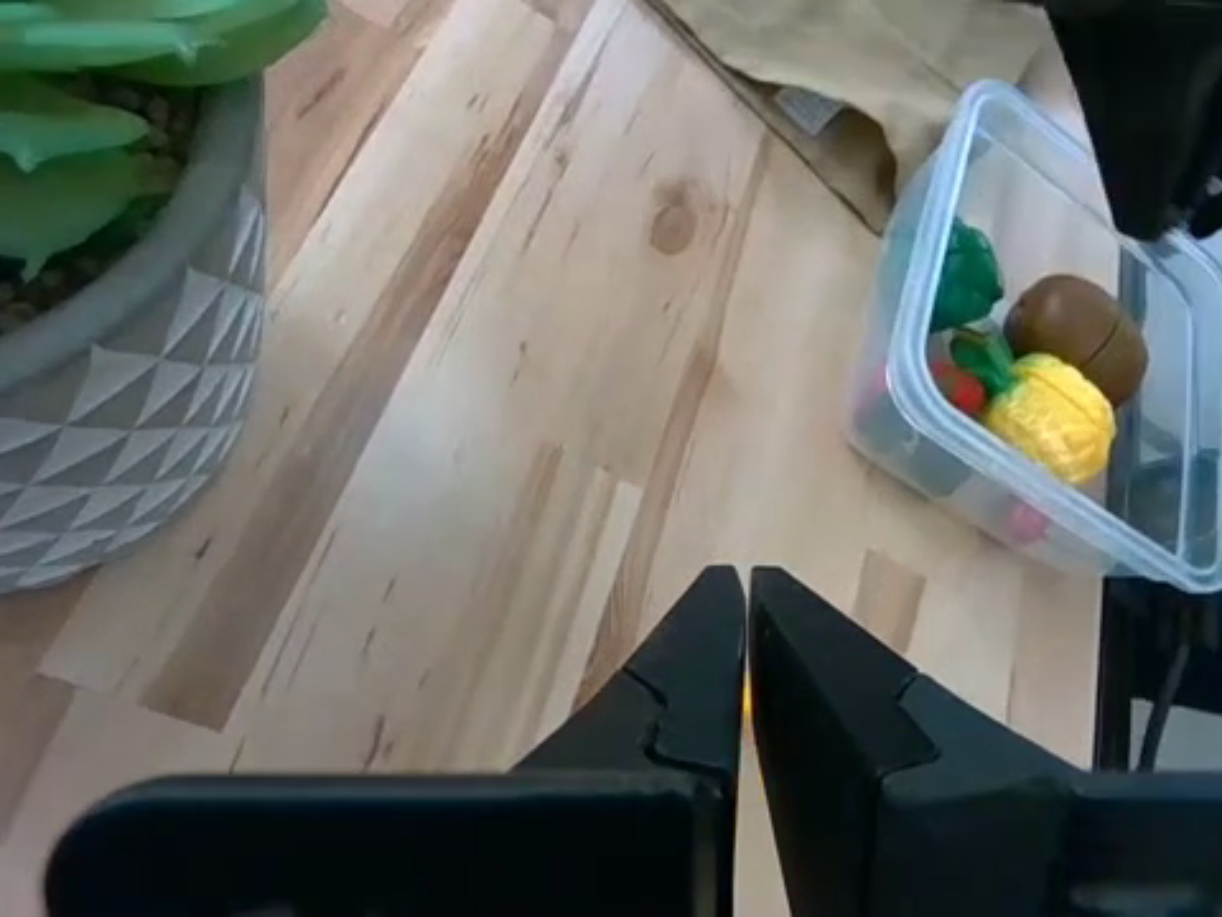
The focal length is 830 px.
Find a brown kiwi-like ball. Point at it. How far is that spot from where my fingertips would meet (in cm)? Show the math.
Where the fingertips would meet: pixel (758, 610), depth ≈ 11.0 cm
Brown kiwi-like ball: pixel (1065, 319), depth ≈ 35.9 cm
Ahead = object depth - fingertip depth = 35.9 - 11.0 = 24.9 cm
Right of the fingertips ≈ 15.7 cm
Down from the fingertips ≈ -8.3 cm
Straight-line distance = √(ahead² + right² + down²) = √(24.9² + 15.7² + (-8.3)²) = 30.6 cm
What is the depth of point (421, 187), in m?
0.279
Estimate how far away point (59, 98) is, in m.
0.094
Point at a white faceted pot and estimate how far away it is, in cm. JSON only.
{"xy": [47, 441], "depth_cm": 12.3}
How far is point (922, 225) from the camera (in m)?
0.299
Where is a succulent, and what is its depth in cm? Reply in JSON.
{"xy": [6, 164], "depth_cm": 9.1}
